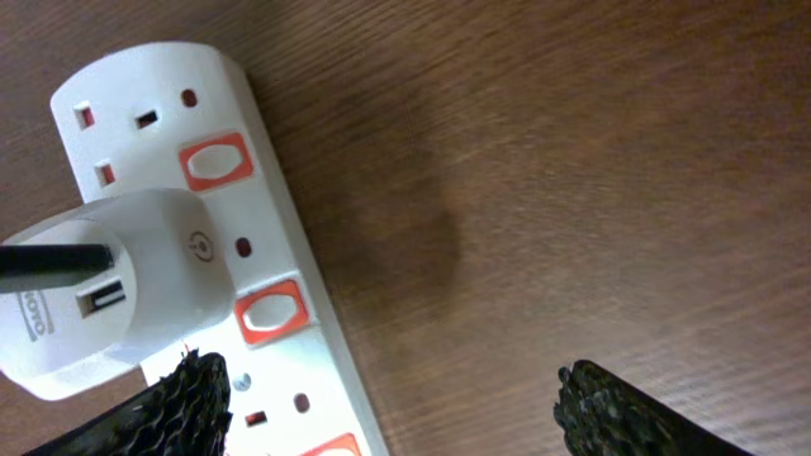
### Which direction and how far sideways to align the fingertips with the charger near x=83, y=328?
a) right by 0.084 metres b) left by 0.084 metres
b

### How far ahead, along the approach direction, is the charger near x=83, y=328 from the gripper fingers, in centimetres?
1.4 centimetres

